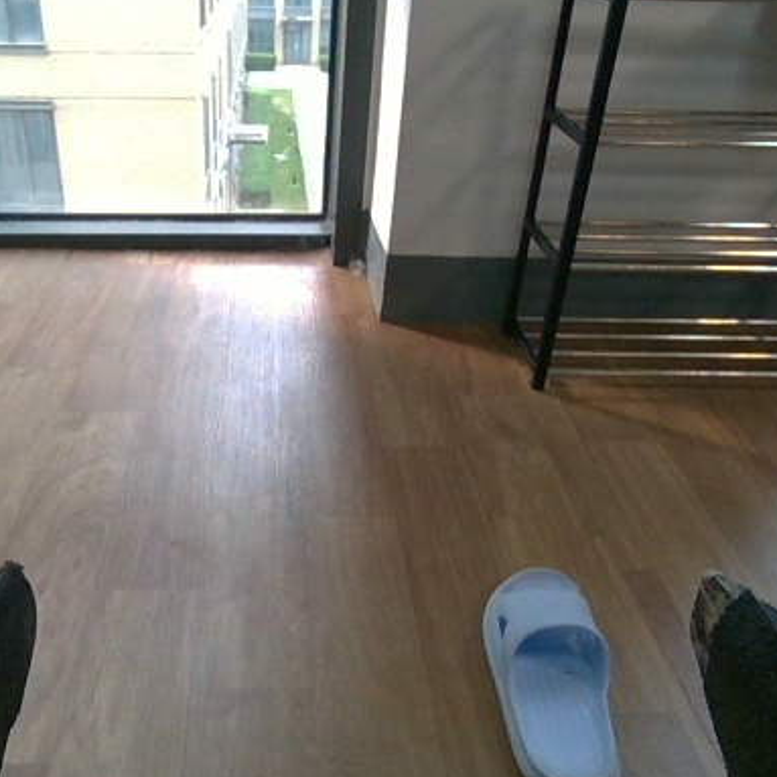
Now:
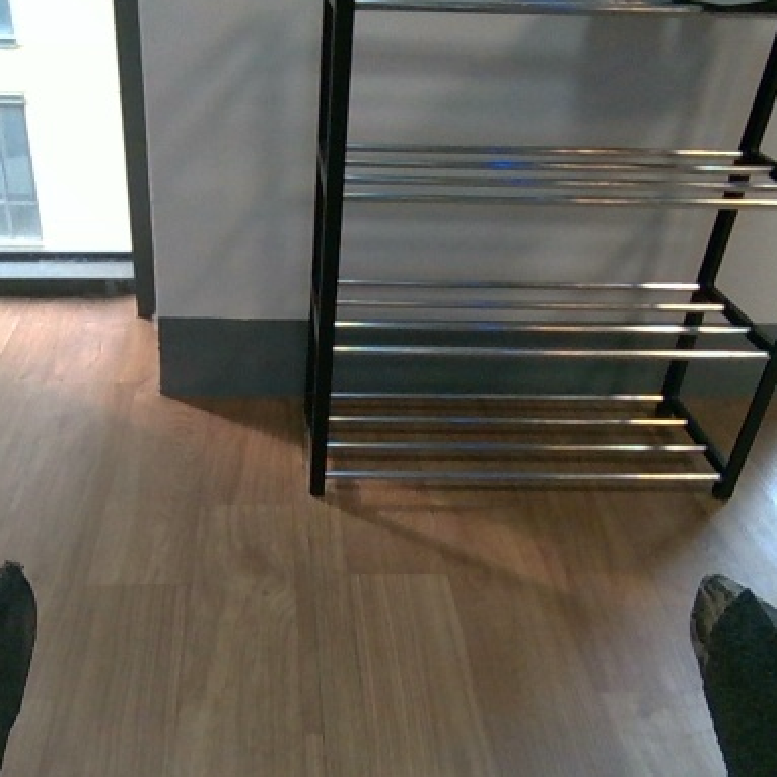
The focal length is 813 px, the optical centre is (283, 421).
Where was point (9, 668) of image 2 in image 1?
on the gripper
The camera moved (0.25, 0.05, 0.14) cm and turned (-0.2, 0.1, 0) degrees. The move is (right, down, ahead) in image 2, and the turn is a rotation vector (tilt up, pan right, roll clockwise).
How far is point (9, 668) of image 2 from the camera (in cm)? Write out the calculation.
Match in image 1: it moves with the camera, so can't triangulate
Depth ≈ 9.2 cm
